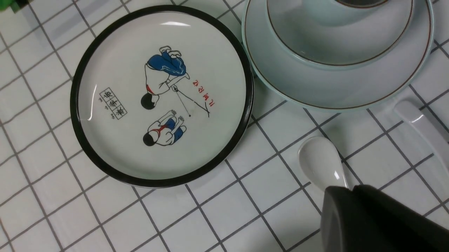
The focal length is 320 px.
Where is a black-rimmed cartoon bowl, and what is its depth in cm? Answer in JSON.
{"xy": [161, 95], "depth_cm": 33.1}
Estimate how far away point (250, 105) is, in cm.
30.0
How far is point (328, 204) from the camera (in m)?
0.109
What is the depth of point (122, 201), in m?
0.323
